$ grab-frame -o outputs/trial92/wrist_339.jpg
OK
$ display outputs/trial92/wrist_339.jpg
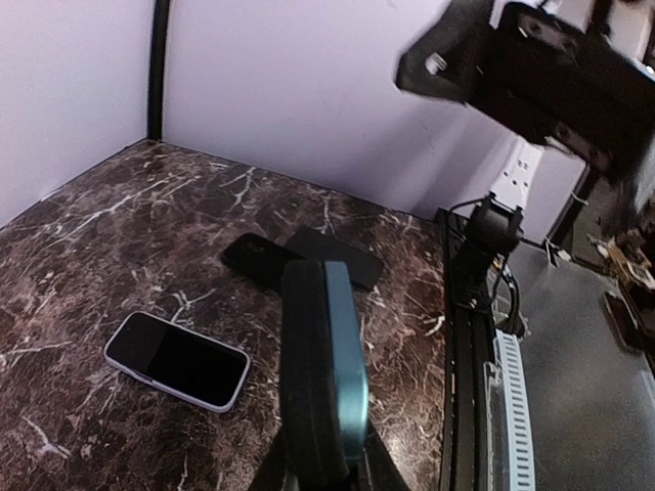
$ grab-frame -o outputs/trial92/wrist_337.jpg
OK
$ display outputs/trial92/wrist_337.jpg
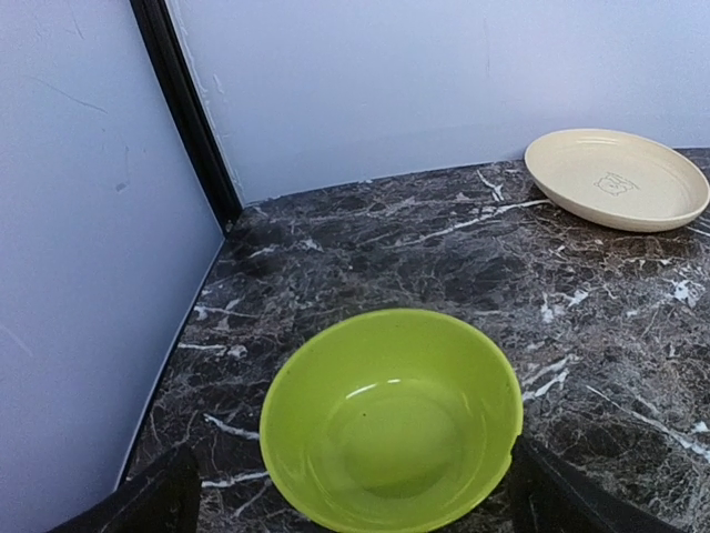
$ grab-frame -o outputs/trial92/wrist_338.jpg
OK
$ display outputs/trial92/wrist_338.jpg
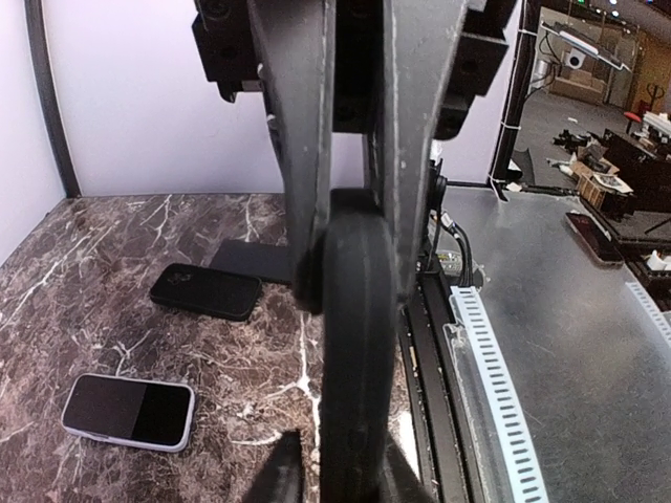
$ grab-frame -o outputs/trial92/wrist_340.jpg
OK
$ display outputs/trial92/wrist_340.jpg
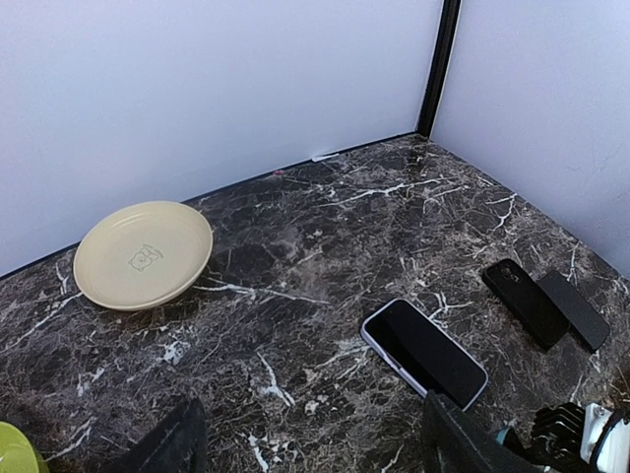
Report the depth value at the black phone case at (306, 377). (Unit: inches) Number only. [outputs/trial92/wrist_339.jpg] 2.5
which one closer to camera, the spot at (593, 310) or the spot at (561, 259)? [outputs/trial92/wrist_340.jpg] spot at (593, 310)
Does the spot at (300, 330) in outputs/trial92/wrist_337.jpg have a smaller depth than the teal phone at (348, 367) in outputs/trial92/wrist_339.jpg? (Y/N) N
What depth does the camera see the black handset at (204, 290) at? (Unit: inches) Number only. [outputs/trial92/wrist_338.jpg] 18.3
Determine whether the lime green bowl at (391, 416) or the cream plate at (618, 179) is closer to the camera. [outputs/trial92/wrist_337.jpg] lime green bowl
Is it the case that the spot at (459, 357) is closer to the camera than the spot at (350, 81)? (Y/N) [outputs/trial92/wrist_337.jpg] Y
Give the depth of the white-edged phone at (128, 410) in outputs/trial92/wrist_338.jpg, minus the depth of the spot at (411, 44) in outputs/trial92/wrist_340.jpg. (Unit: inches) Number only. -13.7
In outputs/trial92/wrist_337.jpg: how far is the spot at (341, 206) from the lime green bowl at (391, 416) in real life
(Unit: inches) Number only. 10.2
